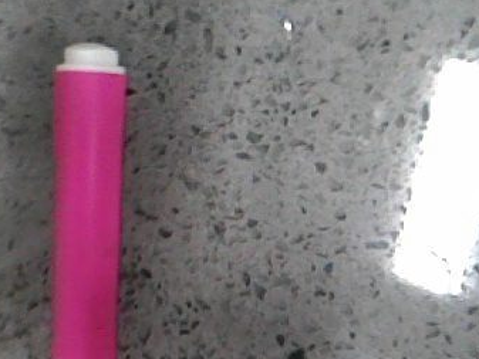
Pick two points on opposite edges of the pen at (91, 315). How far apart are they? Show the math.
Real span ≈ 1.5 cm
Edge pixels: (54, 314), (117, 316)
Span in pixels = √((117 - 54)² + (316 - 314)²) = 63 px
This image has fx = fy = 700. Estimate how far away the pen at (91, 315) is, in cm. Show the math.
Distance = focal length × real span / span in pixels = 700 × 1.5 / 63 = 16.7 cm
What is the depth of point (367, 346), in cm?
16.1
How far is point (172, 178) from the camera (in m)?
0.166
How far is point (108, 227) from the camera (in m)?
0.157
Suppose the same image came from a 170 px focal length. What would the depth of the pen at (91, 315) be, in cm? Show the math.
Distance = focal length × real span / span in pixels = 170 × 1.5 / 63 = 4.0 cm
